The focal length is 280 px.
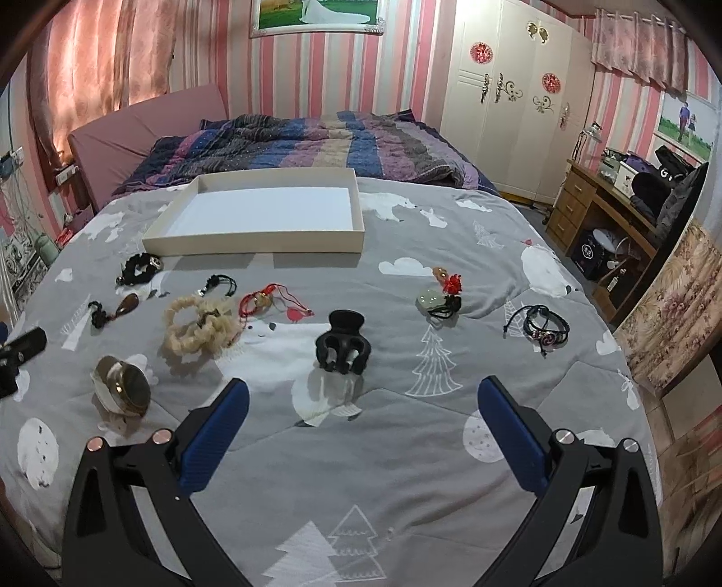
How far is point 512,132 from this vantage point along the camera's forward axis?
199.9 cm

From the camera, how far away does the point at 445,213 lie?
0.47m

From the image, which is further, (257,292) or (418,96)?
(418,96)

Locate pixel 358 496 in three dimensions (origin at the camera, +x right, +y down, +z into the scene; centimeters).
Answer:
(-0.2, 14.6, 16.6)

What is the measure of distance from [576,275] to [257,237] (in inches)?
90.12

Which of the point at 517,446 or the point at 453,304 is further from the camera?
the point at 453,304

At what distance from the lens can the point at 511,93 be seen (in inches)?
67.93

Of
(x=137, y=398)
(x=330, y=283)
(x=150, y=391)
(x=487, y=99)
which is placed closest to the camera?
(x=137, y=398)

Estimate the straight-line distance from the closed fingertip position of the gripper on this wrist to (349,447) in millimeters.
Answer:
105

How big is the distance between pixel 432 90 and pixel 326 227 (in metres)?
2.76

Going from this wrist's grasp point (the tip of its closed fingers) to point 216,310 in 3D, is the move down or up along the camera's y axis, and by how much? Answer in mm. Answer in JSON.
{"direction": "up", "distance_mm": 22}

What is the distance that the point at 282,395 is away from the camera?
0.723ft

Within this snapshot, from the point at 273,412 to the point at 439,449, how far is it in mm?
140

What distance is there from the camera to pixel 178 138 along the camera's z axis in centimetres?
133.6

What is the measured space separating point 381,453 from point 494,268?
0.979 ft

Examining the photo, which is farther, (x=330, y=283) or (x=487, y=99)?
(x=487, y=99)

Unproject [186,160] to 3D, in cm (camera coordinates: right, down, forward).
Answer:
(-107.5, -83.4, 130.1)

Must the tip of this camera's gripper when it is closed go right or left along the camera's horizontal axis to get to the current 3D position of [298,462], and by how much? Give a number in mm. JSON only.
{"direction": "left", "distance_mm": 50}

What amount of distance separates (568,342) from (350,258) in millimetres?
310

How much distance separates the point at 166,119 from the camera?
142.8 centimetres

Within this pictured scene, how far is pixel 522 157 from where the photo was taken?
2169 millimetres

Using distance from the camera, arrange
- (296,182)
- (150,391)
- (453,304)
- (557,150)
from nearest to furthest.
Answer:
(150,391) < (453,304) < (296,182) < (557,150)

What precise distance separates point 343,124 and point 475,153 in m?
1.25

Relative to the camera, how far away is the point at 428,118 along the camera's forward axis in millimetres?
2408

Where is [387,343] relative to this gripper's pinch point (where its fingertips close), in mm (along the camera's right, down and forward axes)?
(24, 9, 141)

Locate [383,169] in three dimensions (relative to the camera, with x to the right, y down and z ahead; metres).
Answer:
(0.096, -0.571, 1.158)

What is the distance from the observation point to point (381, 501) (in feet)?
0.54
